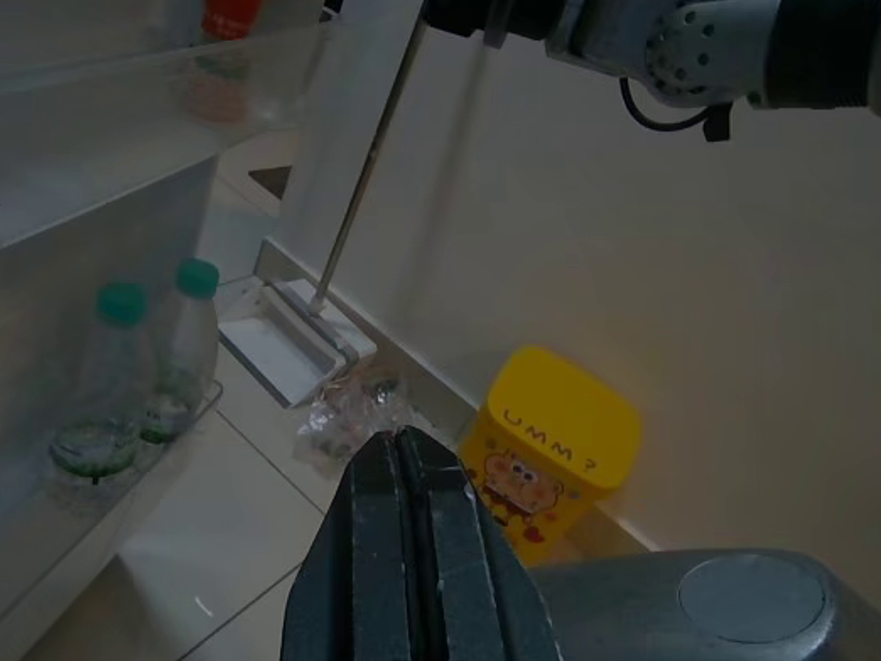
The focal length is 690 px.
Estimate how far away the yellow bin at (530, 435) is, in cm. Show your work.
Physical size ≈ 18.5 cm
Edges: (490, 393), (594, 502)
Apparent size = √((594 - 490)² + (502 - 393)²) = 151 px
Distance from the camera = focal length × physical size / apparent size = 690 × 18.5 / 151 = 84.5 cm
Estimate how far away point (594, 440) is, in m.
0.871
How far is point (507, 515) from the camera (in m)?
0.913
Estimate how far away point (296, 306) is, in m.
1.019
